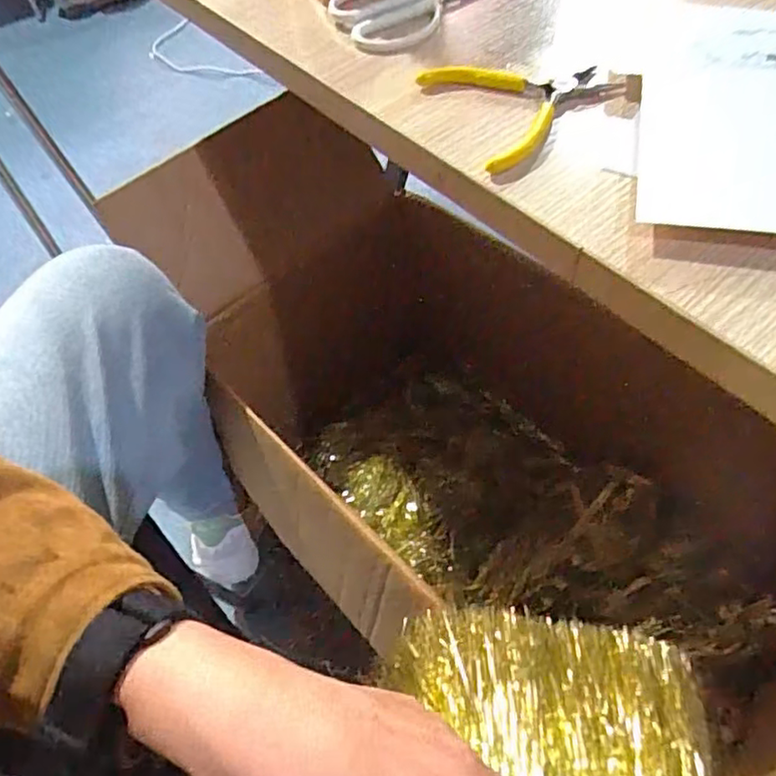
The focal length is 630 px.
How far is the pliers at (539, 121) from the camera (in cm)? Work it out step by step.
Opposite edges: (416, 77), (594, 75)
True size across the line of sight ≈ 10.3 cm
Apparent size = √((594 − 416)² + (77 − 75)²) = 178 px
Depth = focal length × true size / apparent size = 630 × 10.3 / 178 = 36.5 cm
